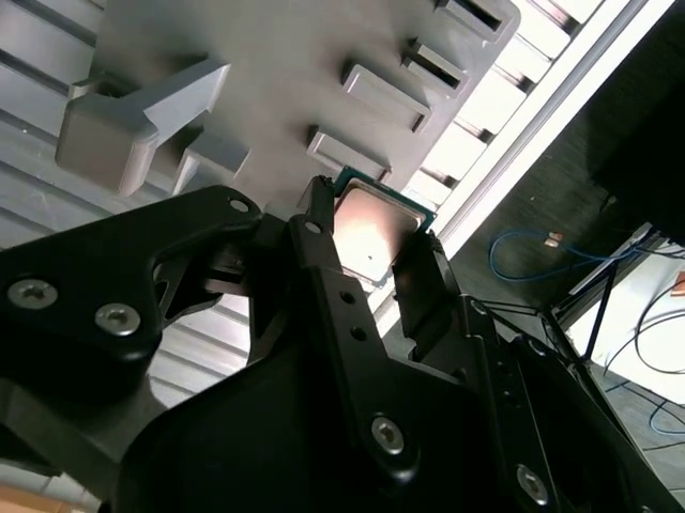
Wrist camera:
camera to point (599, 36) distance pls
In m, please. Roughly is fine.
It's about 0.26m away.
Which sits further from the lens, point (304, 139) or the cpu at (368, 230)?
It would be point (304, 139).
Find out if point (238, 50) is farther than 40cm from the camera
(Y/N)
N
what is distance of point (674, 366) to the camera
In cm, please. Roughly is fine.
141cm.
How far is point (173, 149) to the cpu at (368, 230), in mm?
I'd say 200mm.
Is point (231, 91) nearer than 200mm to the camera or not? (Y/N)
N
